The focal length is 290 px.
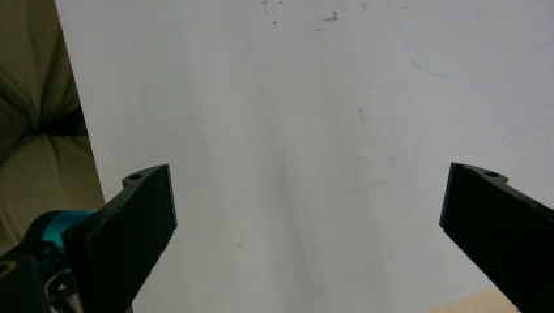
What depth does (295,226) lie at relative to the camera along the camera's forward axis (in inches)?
9.57

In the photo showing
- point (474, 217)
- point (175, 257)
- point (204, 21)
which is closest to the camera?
point (474, 217)

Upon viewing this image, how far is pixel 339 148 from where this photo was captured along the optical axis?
0.830 feet

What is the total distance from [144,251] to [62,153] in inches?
15.46

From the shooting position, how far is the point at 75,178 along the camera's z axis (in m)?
0.364

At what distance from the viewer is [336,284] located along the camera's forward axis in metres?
0.238

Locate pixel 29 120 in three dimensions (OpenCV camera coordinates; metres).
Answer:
(-0.364, -0.052, 0.415)

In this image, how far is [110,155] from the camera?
243 millimetres

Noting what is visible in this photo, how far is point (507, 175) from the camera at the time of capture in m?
0.258

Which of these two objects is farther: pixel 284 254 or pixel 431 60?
pixel 431 60

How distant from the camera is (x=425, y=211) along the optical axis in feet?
0.820

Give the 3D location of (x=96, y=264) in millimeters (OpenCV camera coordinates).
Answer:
(-39, 23, 60)

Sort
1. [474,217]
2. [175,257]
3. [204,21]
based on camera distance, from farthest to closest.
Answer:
[204,21], [175,257], [474,217]

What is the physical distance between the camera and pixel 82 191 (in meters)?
0.359

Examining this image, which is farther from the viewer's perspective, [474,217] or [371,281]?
[371,281]

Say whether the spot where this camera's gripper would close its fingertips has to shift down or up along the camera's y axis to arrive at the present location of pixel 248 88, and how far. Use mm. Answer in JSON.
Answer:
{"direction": "up", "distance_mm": 68}

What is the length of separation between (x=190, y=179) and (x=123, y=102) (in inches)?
3.58

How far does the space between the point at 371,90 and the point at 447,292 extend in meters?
0.189

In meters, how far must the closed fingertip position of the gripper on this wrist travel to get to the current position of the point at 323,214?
0.143

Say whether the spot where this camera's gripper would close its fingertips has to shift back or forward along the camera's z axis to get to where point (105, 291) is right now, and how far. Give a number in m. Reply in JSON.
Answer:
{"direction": "back", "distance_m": 0.049}

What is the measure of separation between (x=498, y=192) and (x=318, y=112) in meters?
0.188

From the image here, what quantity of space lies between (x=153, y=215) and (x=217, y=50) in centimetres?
20.8

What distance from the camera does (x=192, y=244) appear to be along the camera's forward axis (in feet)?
0.778

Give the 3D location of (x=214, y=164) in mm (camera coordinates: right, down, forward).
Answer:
(-53, 8, 246)

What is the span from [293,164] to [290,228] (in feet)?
0.180

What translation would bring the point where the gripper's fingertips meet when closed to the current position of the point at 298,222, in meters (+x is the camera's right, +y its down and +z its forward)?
(0.010, 0.050, 0.131)
